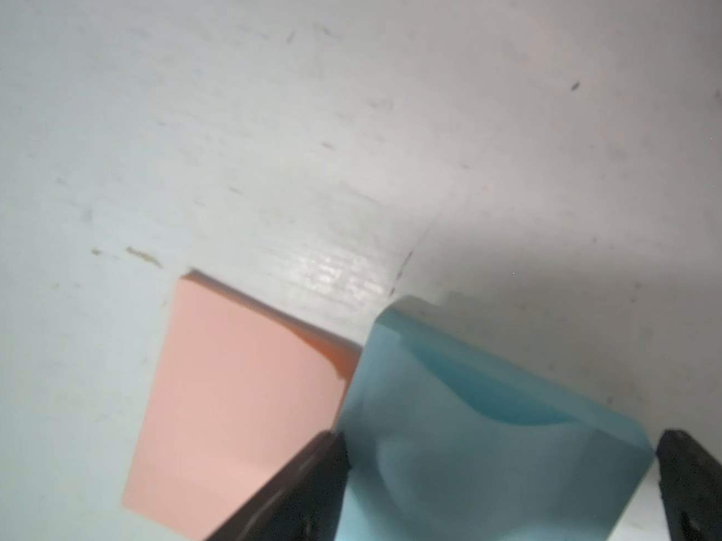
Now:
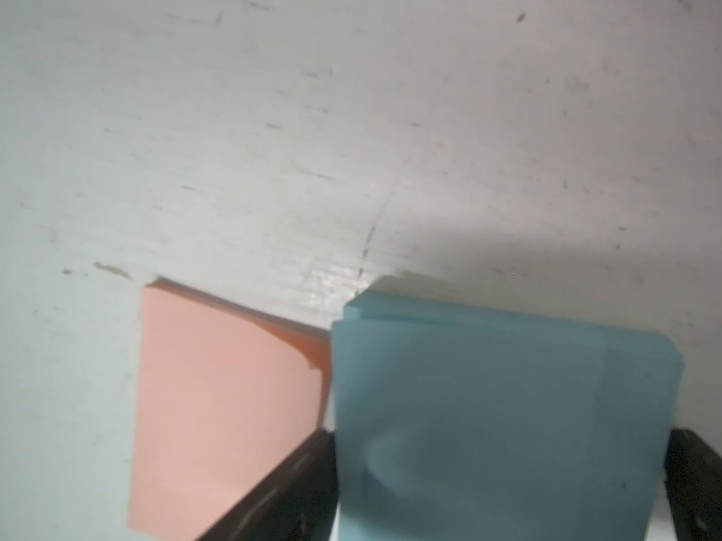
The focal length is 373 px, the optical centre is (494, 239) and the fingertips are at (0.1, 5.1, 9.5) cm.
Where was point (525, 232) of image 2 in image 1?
[552, 275]
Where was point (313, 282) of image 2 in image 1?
[345, 294]
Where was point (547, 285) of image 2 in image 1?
[563, 323]
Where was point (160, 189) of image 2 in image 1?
[206, 187]
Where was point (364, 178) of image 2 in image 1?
[408, 206]
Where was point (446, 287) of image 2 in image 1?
[469, 313]
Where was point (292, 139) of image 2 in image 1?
[345, 160]
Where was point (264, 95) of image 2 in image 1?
[326, 120]
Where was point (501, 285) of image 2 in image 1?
[522, 321]
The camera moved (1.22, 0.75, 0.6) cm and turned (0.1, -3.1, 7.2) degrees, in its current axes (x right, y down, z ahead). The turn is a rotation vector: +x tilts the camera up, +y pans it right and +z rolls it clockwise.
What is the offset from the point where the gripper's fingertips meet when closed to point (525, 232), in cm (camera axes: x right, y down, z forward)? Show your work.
In image 1: (552, 275)
Lens distortion: small
Corrected for the turn = (552, 275) rotated by (-0.1, 3.1, -7.2) degrees = (577, 267)
Disparity in x = 577 - 525 = 52 px
Pixels from centre = 577 - 494 = 83 px
Depth = (focal length · move right - pixels from centre · move ahead) / disparity = (373 · 1.22 - 83 · 0.6) / 52 = (455.06 - 49.8) / 52 = 405.26 / 52 = 7.8 cm
Right of the camera = (x - centre x) · depth / focal length = (525 - 494) · 7.8 / 373 = 0.6 cm
Down from the camera = (y - centre y) · depth / focal length = (232 - 239) · 7.8 / 373 = -0.1 cm
Offset = (right, down, depth) - fingertips = (0.6, -0.1, 7.8) - (0.1, 5.1, 9.5) = (0.5, -5.2, -1.7) cm
Between the fingers? no
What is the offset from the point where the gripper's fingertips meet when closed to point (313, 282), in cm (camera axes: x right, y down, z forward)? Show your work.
In image 1: (345, 294)
Lens distortion: small
Corrected for the turn = (345, 294) rotated by (-0.1, 3.1, -7.2) degrees = (376, 310)
Disparity in x = 376 - 313 = 63 px
Pixels from centre = 376 - 494 = -118 px
Depth = (focal length · move right - pixels from centre · move ahead) / disparity = (373 · 1.22 - (-118) · 0.6) / 63 = (455.06 - (-70.8)) / 63 = 525.86 / 63 = 8.3 cm
Right of the camera = (x - centre x) · depth / focal length = (313 - 494) · 8.3 / 373 = -4.0 cm
Down from the camera = (y - centre y) · depth / focal length = (282 - 239) · 8.3 / 373 = 1.0 cm
Offset = (right, down, depth) - fingertips = (-4.0, 1.0, 8.3) - (0.1, 5.1, 9.5) = (-4.1, -4.1, -1.2) cm
Between the fingers? no
